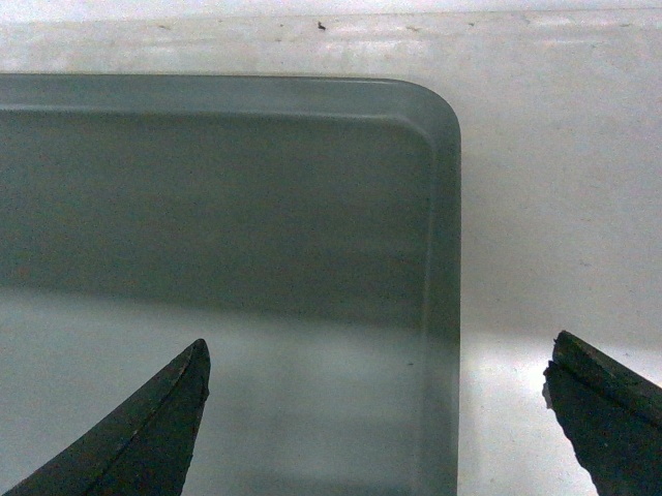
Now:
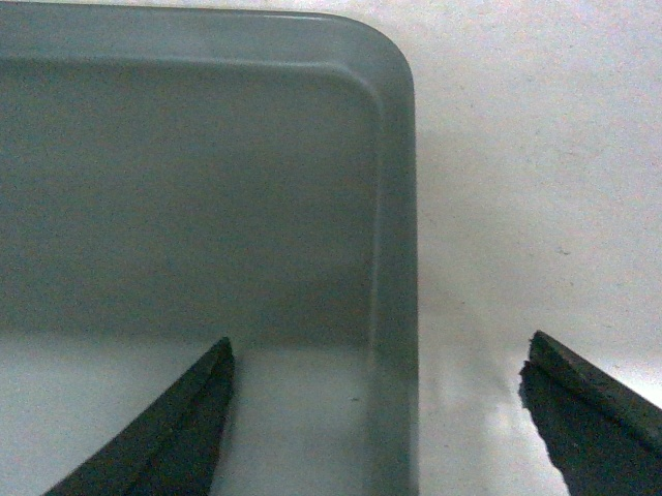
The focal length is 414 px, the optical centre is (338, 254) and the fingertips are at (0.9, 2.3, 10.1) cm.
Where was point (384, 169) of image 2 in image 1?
[435, 199]
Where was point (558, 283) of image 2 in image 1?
[579, 288]
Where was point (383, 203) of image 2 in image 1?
[434, 226]
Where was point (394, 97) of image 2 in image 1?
[445, 142]
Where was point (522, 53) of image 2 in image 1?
[552, 106]
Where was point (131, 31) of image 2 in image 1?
[236, 93]
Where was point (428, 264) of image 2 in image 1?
[469, 269]
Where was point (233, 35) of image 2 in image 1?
[311, 95]
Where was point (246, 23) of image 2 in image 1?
[323, 86]
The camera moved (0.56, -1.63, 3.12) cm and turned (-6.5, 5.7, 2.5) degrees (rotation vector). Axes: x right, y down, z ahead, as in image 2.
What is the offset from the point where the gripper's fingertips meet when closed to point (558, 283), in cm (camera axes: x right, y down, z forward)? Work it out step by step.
Match in image 1: (579, 288)
Lens distortion: small
Corrected for the turn = (579, 288) rotated by (6.5, -5.7, -2.5) degrees = (527, 231)
Disparity in y = 231 - 283 = -52 px
Pixels from centre = 231 - 254 = -23 px
Depth = (focal length * move down - pixels from centre * move ahead) / disparity = (414 * (-1.63) - (-23) * 3.12) / (-52) = (-674.82 - (-71.76)) / (-52) = -603.06 / (-52) = 11.6 cm
Right of the camera = (x - centre x) * depth / focal length = (558 - 338) * 11.6 / 414 = 6.2 cm
Down from the camera = (y - centre y) * depth / focal length = (283 - 254) * 11.6 / 414 = 0.8 cm
From the fingertips = (right, down, depth) - fingertips = (6.2, 0.8, 11.6) - (0.9, 2.3, 10.1) = (5.3, -1.5, 1.5) cm
Between the fingers? no
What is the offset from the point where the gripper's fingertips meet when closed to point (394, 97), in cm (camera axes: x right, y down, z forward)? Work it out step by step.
Match in image 1: (445, 142)
Lens distortion: small
Corrected for the turn = (445, 142) rotated by (6.5, -5.7, -2.5) degrees = (399, 89)
Disparity in y = 89 - 97 = -8 px, too small to triangulate
Estimated depth: about 13.1 cm
Right of the camera = (x - centre x) * depth / focal length = (394 - 338) * 13.1 / 414 = 1.8 cm
Down from the camera = (y - centre y) * depth / focal length = (97 - 254) * 13.1 / 414 = -5.0 cm
From the fingertips = (right, down, depth) - fingertips = (1.8, -5.0, 13.1) - (0.9, 2.3, 10.1) = (0.9, -7.3, 3.0) cm
Between the fingers? no
